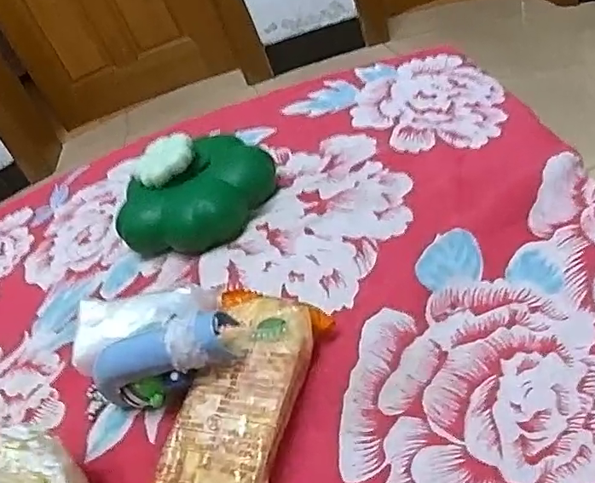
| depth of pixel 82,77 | 6 feet |
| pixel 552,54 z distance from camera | 5 feet |
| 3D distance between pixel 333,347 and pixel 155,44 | 6 feet |
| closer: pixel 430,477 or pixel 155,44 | pixel 430,477 |
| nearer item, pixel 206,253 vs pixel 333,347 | pixel 333,347 |
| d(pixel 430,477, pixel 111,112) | 7 feet |
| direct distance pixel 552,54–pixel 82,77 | 6 feet |
